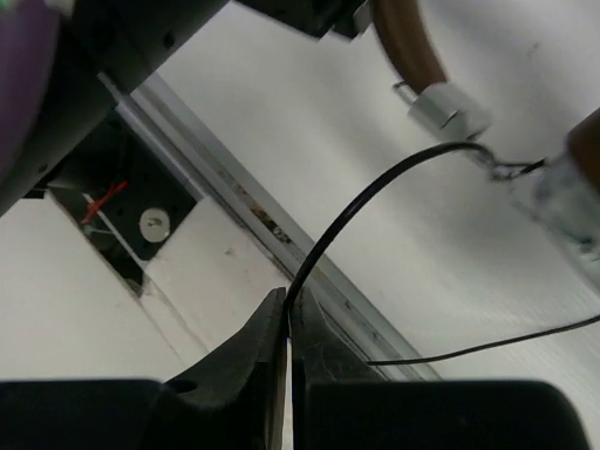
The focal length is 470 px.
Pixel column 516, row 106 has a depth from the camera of 28.4cm.
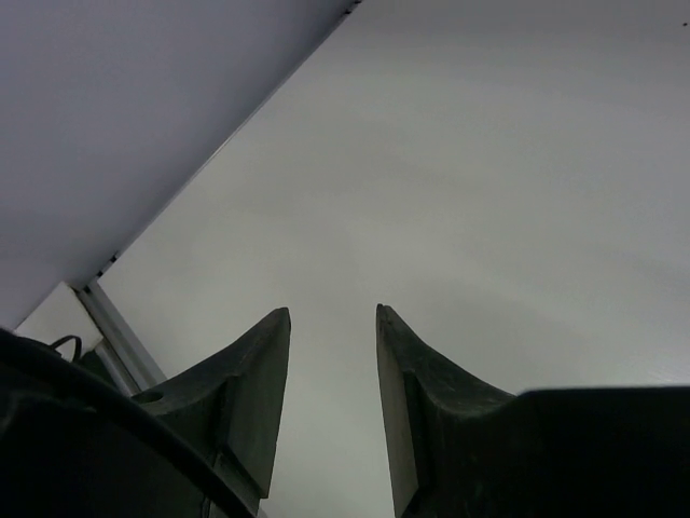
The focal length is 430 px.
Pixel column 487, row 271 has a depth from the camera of 36.7cm.
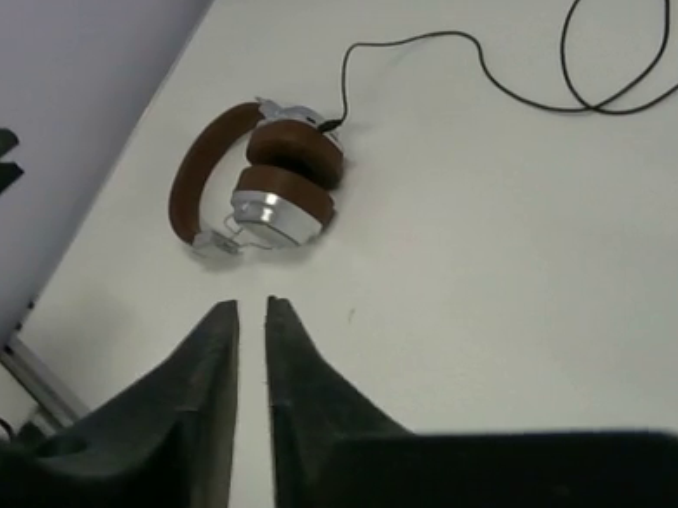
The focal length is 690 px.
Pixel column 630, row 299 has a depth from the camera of 40.4cm.
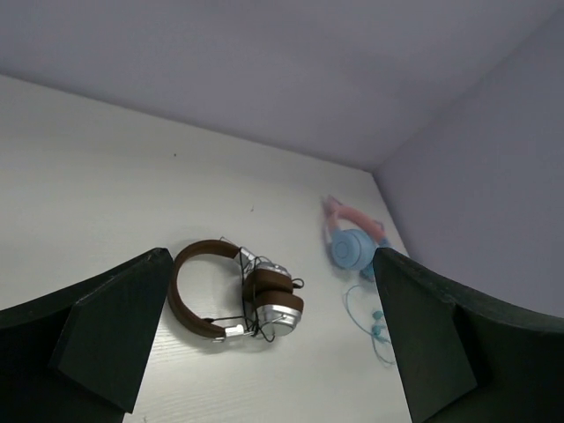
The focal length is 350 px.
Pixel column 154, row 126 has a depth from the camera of 63.7cm.
